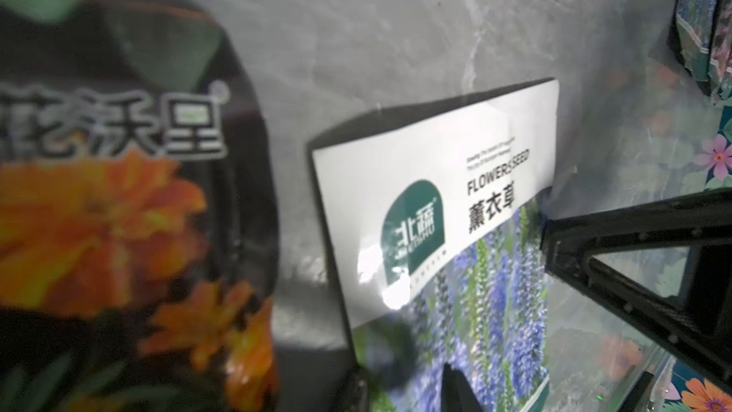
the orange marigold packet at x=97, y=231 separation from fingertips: 8 centimetres
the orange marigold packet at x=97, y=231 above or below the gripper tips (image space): above
